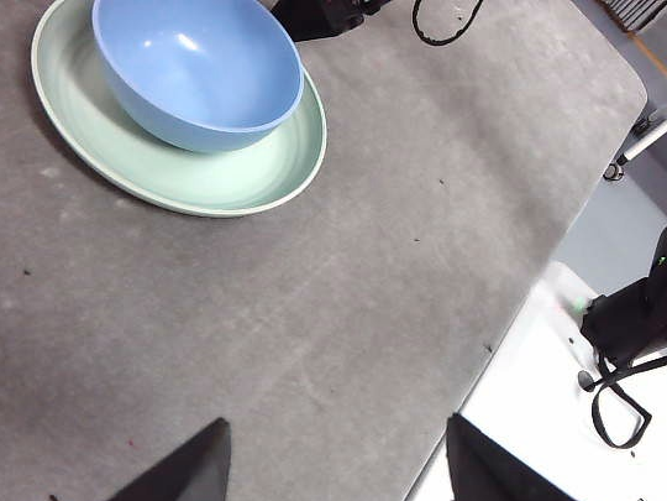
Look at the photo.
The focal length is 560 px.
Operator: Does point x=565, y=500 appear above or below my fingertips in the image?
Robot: below
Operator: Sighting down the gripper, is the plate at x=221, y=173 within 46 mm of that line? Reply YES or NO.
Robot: NO
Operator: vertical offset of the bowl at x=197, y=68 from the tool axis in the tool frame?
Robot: up by 84 mm
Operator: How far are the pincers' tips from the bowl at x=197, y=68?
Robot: 375 mm
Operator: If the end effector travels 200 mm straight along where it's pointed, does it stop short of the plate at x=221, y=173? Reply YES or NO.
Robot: YES
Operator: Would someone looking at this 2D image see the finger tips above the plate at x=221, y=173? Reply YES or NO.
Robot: NO
